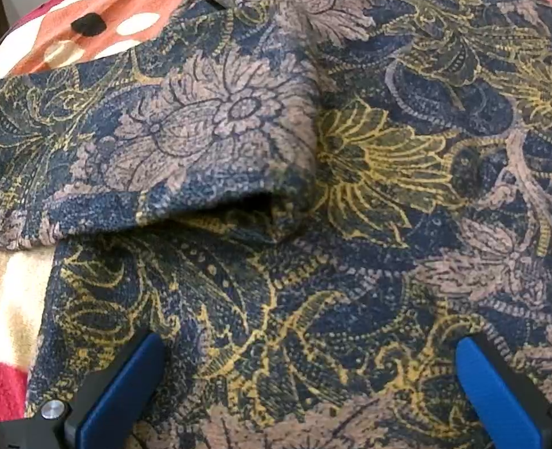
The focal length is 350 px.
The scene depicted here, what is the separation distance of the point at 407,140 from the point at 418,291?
0.244 ft

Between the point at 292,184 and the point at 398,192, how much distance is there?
5.2cm

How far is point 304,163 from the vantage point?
0.107 m

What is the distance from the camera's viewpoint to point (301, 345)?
3.94 inches

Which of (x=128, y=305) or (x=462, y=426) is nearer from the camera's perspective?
(x=462, y=426)

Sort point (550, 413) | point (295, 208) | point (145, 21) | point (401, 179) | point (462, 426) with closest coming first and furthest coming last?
1. point (550, 413)
2. point (462, 426)
3. point (295, 208)
4. point (401, 179)
5. point (145, 21)

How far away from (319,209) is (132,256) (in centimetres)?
7.2

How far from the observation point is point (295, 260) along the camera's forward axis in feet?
0.386

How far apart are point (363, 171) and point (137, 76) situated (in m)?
0.130

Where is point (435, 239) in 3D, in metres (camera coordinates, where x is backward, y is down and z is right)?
(-0.118, 0.005, 0.058)

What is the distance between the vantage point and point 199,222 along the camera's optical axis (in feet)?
0.412

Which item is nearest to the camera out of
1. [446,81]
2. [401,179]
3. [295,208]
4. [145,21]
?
[295,208]

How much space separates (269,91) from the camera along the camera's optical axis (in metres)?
0.130

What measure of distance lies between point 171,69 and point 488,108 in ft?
0.562

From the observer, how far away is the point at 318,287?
0.111 metres

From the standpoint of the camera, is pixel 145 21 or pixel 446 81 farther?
pixel 145 21

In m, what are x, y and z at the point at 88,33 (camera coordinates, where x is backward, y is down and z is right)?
(-0.228, -0.157, -0.159)

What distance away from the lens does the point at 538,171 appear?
0.132m

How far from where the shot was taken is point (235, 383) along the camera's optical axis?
3.74 inches

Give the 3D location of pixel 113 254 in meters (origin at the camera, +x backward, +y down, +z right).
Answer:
(-0.123, 0.011, -0.062)

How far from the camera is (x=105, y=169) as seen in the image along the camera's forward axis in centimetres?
13.1

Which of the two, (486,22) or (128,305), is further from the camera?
(486,22)

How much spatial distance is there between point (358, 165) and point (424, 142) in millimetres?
36
